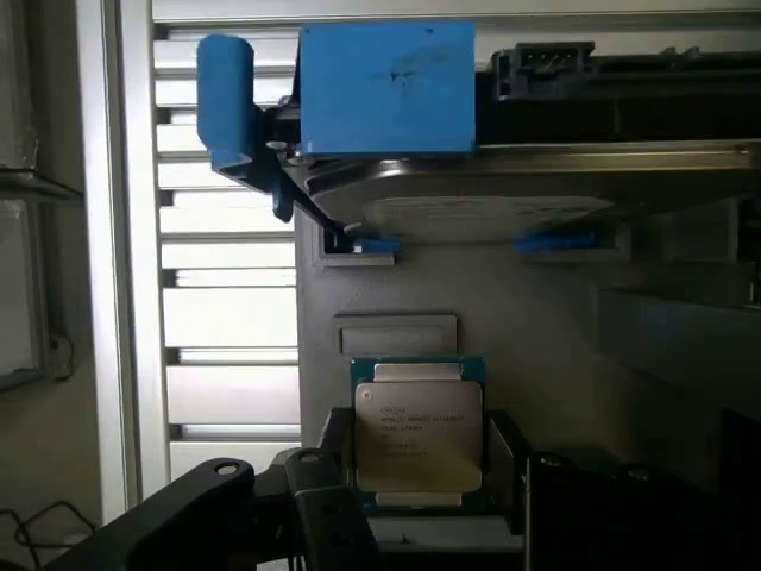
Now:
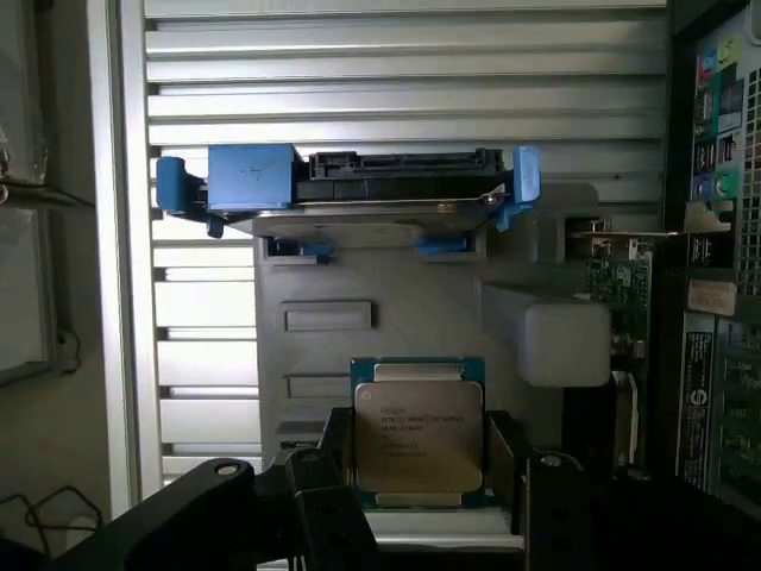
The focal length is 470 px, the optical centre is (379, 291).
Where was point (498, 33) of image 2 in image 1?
out of view
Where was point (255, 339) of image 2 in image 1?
[296, 363]
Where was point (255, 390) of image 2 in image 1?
[295, 429]
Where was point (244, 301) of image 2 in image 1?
[281, 313]
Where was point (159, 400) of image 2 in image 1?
[169, 442]
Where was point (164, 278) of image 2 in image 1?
[175, 283]
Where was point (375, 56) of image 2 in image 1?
out of view
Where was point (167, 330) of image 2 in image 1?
[178, 350]
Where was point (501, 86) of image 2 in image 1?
[624, 29]
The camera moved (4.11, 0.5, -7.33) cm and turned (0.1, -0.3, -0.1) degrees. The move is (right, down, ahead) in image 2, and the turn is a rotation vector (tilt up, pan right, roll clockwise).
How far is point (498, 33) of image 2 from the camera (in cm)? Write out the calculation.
Same point in image 1: out of view, so can't triangulate
Depth by eye: about 29.0 cm
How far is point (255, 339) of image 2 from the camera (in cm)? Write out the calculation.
Same point in image 1: (296, 363)
Lens distortion: small
Corrected for the turn = (296, 363) rotated by (-0.1, 0.3, 0.1) degrees = (298, 364)
Shift in x = 298 - 255 = 43 px
Pixels from centre = 298 - 379 = -81 px
Depth = (focal length * move right - pixels from centre * move ahead) / shift = (470 * 4.11 - (-81) * (-7.33)) / 43 = (1931.7 - 593.73) / 43 = 1337.97 / 43 = 31.1 cm
